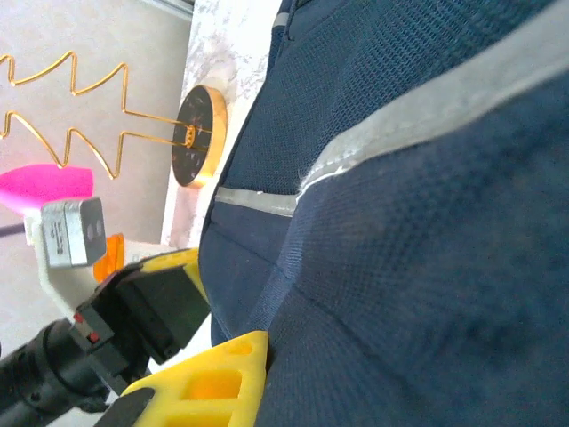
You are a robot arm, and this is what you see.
From the look of it, the point at [59, 390] is 0.219 meters from the camera.
From the lens, the point at [52, 394] is about 0.219 meters away.
Relative to the camera, the point at [48, 139] sits at a depth of 0.580 meters.
From the camera's viewpoint, the closer of the point at [30, 116] and the point at [242, 84] is the point at [242, 84].
